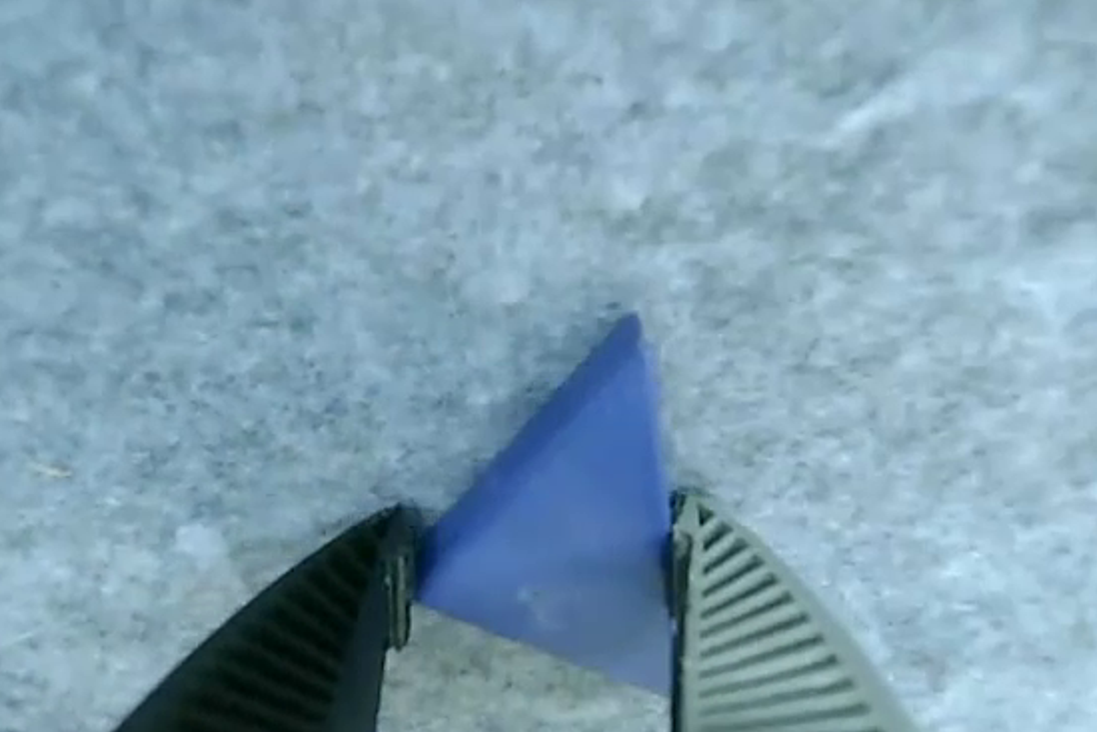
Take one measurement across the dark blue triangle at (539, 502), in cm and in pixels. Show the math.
Real size ≈ 2.6 cm
Edges: (457, 501), (667, 504)
Apparent size = √((667 − 457)² + (504 − 501)²) = 210 px
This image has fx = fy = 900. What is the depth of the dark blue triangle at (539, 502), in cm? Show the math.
Distance = focal length × real size / apparent size = 900 × 2.6 / 210 = 11.1 cm
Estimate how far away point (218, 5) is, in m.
0.077
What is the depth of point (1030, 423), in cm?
11.2
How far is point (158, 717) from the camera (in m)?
0.088
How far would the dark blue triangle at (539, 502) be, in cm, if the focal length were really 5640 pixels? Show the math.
Distance = focal length × real size / apparent size = 5640 × 2.6 / 210 = 69.8 cm
